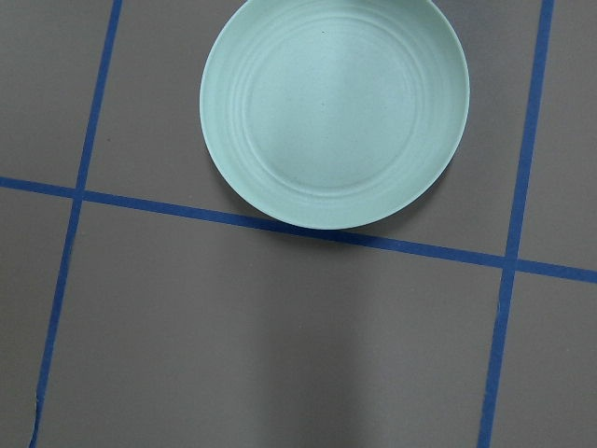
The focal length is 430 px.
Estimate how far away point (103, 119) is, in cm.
43.0
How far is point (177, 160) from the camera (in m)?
0.416
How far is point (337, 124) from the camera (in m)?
0.390
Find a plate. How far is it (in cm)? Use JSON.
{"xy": [334, 100], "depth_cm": 39.2}
